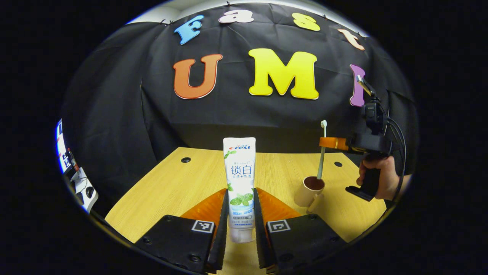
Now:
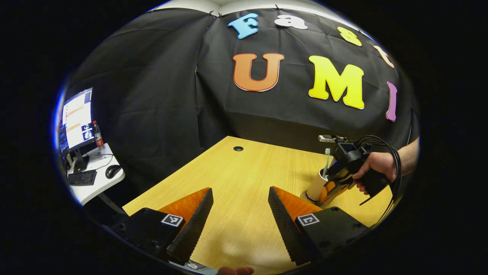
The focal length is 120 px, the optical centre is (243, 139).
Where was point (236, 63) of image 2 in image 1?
[176, 71]
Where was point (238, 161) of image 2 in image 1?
[183, 173]
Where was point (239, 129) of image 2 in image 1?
[186, 139]
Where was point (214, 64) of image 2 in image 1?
[157, 76]
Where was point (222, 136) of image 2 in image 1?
[174, 147]
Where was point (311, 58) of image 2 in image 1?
[251, 52]
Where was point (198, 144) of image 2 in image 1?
[154, 157]
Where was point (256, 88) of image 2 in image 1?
[194, 94]
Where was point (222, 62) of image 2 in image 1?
[164, 72]
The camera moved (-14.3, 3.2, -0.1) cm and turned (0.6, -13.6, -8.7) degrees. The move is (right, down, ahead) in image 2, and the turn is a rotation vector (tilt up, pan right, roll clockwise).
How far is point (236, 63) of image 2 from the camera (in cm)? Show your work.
Same point in image 1: (176, 71)
Lens distortion: too large to triangulate
Estimated depth ~ 58.6 cm
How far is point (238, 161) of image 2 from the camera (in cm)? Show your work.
Same point in image 1: (183, 173)
Lens distortion: too large to triangulate
Estimated depth ~ 46.2 cm
